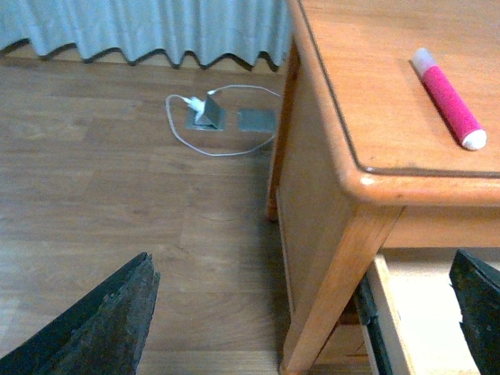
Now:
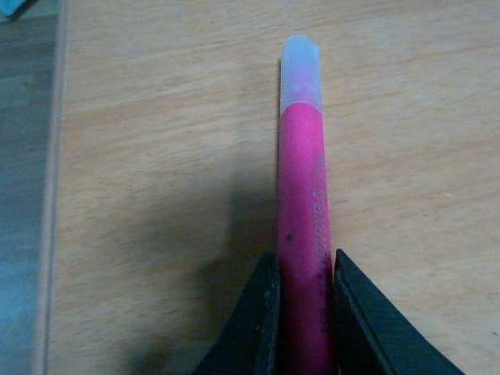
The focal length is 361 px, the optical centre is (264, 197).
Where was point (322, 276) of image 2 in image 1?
on the gripper
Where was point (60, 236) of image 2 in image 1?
[333, 89]
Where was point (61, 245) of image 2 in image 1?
[334, 92]
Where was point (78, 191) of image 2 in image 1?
[336, 79]
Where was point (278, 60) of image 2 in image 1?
[412, 58]
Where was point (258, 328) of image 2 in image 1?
on the gripper
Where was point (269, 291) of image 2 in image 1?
on the gripper
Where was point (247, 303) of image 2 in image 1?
on the gripper
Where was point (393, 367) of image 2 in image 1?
on the gripper
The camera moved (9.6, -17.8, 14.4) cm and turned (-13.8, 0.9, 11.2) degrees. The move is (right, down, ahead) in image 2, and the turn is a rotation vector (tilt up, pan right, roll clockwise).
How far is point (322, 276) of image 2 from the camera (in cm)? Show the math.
Same point in image 1: it moves with the camera, so can't triangulate
Depth ≈ 9.0 cm
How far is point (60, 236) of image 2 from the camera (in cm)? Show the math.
Same point in image 1: (333, 89)
Lens distortion: small
Without the rotation = (333, 89) rotated by (13.8, -0.9, -11.2) degrees = (301, -27)
Disparity in y = -27 − 236 = -263 px
Pixels from centre = -27 − 197 = -224 px
Depth = (focal length × move down − pixels from centre × move ahead) / disparity = (361 × (-17.8) − (-224) × 14.4) / (-263) = (-6425.8 − (-3225.6)) / (-263) = -3200.2 / (-263) = 12.2 cm
